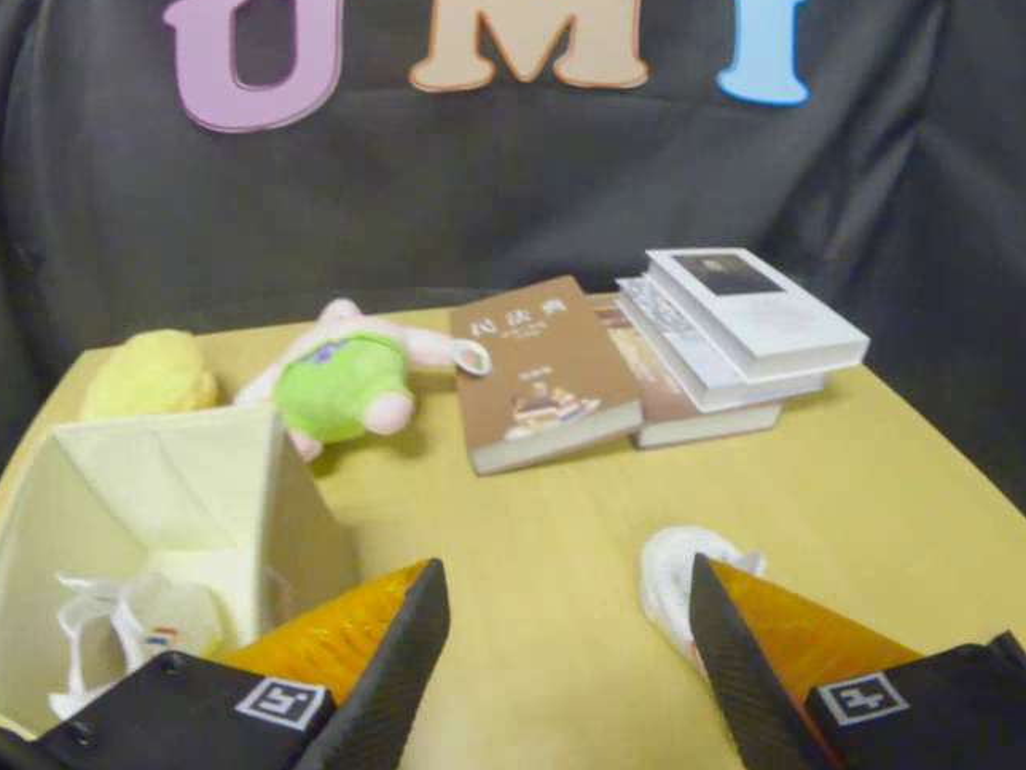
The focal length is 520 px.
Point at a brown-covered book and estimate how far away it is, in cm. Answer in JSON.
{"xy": [550, 404], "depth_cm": 47.8}
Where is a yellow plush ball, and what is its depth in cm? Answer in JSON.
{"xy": [155, 380], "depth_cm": 40.6}
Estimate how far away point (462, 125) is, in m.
0.691
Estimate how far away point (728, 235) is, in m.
0.896
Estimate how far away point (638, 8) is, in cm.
60.7
